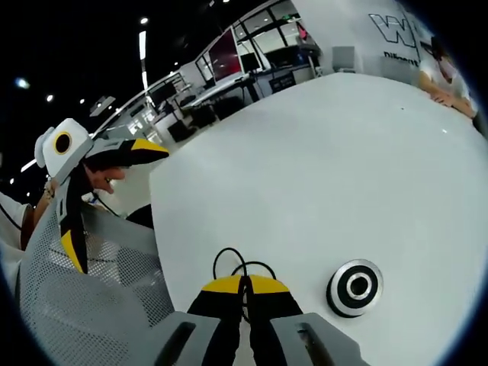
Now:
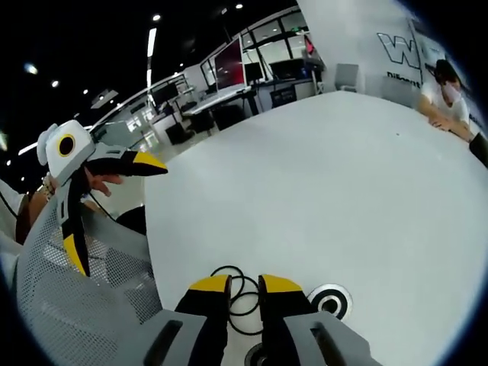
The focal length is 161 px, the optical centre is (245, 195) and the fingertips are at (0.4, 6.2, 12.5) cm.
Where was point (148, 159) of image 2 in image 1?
[147, 145]
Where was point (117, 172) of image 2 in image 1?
[116, 165]
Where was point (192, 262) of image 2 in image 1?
[202, 251]
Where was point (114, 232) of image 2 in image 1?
[119, 228]
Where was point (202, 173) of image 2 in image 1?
[206, 161]
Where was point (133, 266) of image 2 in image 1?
[141, 261]
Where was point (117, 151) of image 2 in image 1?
[115, 143]
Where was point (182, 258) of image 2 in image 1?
[191, 248]
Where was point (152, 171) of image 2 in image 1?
[153, 158]
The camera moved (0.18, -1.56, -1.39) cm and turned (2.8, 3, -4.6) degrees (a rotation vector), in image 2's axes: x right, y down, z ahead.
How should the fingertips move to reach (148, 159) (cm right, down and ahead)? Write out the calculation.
Same point in image 1: (147, 145)
Lens distortion: too large to triangulate
Estimated depth ≈ 16.8 cm
Right of the camera ≈ -11.9 cm
Down from the camera ≈ -4.3 cm
Offset = (right, down, depth) − fingertips = (-11.9, -4.3, 16.8) − (0.4, 6.2, 12.5) = (-12.3, -10.5, 4.3) cm
Would the fingertips close on that exact spot? no
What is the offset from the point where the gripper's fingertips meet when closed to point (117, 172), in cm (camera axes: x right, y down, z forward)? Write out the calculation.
Same point in image 1: (116, 165)
Lens distortion: too large to triangulate
Estimated depth ≈ 16.6 cm
Right of the camera ≈ -17.4 cm
Down from the camera ≈ -3.1 cm
Offset = (right, down, depth) − fingertips = (-17.4, -3.1, 16.6) − (0.4, 6.2, 12.5) = (-17.8, -9.3, 4.1) cm
Would the fingertips close on that exact spot? no
